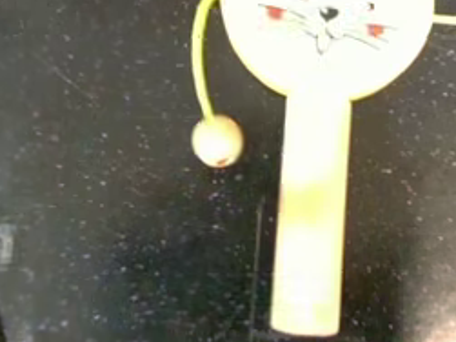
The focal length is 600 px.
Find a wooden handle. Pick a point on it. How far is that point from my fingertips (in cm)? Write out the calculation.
Where the fingertips would meet: pixel (285, 321), depth ≈ 9.9 cm
Wooden handle: pixel (317, 126), depth ≈ 13.5 cm
Forward = object depth − fingertip depth = 13.5 − 9.9 = 3.6 cm
Right of the fingertips ≈ 0.7 cm
Down from the fingertips ≈ -3.3 cm
Total distance = √(forward² + right² + down²) = √(3.6² + 0.7² + (-3.3)²) = 4.9 cm
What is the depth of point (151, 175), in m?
0.145
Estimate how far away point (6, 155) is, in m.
0.144
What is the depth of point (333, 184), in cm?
13.4
